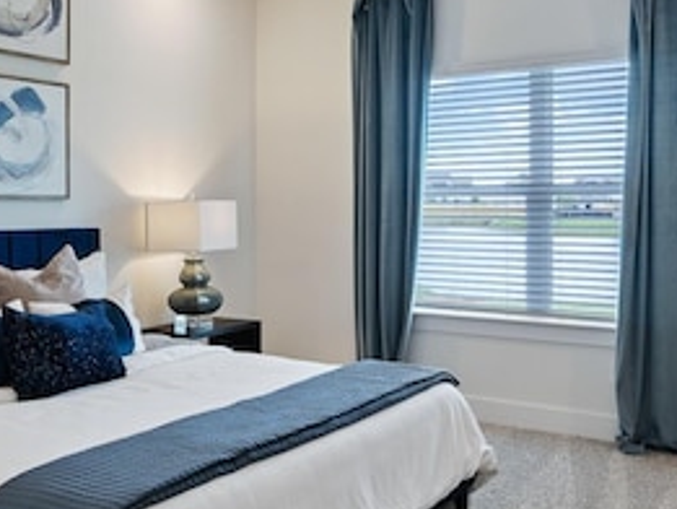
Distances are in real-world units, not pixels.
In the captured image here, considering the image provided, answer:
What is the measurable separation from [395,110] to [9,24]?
228 centimetres

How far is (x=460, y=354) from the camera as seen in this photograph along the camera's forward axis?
529 cm

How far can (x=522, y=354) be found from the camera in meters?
5.12

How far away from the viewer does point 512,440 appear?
4.87 meters

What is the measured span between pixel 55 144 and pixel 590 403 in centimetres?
319

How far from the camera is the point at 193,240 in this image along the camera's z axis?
15.3 ft

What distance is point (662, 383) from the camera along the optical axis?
4623mm

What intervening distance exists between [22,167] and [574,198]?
2.97 m

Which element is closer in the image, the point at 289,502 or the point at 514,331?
the point at 289,502

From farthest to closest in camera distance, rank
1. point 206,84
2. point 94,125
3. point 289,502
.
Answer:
point 206,84
point 94,125
point 289,502

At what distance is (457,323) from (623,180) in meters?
1.25

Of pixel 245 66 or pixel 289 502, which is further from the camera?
pixel 245 66

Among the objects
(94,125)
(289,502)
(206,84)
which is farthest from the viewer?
(206,84)

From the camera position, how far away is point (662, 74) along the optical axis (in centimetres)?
454

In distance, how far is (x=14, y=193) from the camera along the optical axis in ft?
13.4

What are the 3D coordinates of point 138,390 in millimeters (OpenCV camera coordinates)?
(-731, 493, 3095)

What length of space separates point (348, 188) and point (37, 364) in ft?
9.63

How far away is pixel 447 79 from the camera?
17.1 ft

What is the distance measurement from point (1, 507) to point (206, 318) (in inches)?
114

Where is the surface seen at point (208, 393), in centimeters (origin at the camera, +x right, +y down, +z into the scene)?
(-48, 50, 310)

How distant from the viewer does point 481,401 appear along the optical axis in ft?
17.2

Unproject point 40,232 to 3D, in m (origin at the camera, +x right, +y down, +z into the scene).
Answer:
(-1.49, -0.11, 4.15)
